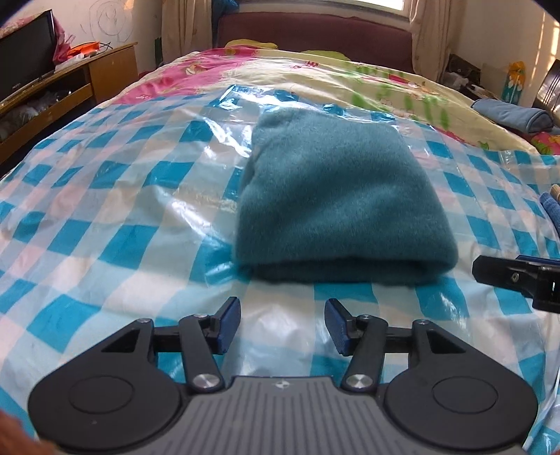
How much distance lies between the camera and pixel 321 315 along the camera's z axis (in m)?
0.191

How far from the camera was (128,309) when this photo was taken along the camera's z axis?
0.163 meters

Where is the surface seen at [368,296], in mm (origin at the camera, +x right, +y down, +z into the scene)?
(73, 44, 210)

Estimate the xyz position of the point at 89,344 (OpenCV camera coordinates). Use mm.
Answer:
(-127, 66, 128)

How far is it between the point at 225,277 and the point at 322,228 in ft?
0.289

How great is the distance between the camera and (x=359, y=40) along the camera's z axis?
1.447 metres

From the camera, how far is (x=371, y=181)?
23.7cm

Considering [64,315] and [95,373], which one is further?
[64,315]

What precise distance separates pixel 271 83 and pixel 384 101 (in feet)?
0.978

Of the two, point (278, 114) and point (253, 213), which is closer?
point (253, 213)

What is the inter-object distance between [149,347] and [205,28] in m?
2.300

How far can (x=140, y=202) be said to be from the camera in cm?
27.0

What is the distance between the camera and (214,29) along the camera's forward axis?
5.016ft

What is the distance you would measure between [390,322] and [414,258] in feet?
0.217

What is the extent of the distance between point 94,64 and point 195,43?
3.678 feet

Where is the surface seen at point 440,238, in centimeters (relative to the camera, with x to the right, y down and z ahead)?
(14.7, -0.6, 21.0)

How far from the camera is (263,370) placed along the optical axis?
0.145m

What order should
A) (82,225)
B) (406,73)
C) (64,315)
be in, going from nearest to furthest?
(64,315) → (82,225) → (406,73)

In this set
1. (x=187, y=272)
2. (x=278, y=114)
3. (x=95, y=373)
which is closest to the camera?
(x=95, y=373)

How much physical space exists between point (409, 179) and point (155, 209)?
269mm

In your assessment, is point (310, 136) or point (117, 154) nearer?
point (310, 136)

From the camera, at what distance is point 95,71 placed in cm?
74.9

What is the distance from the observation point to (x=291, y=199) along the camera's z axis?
0.212 m
